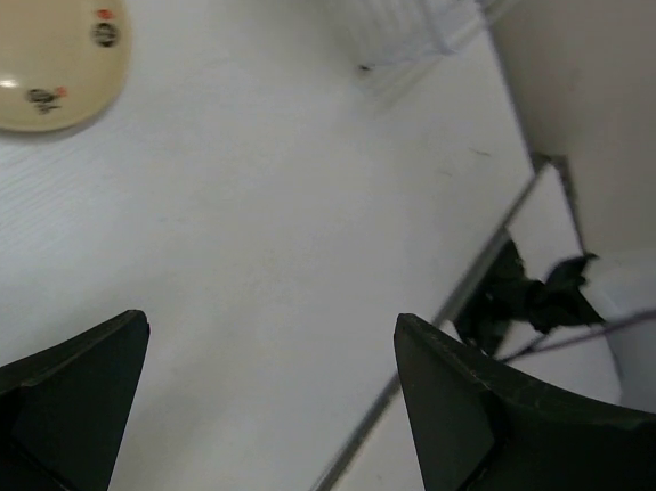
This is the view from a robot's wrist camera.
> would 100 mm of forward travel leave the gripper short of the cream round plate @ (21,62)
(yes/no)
yes
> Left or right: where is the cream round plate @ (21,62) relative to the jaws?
I'd say left.
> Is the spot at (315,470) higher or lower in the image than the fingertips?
The spot at (315,470) is lower in the image.
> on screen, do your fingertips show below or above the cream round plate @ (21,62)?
In the picture, the fingertips are below the cream round plate @ (21,62).
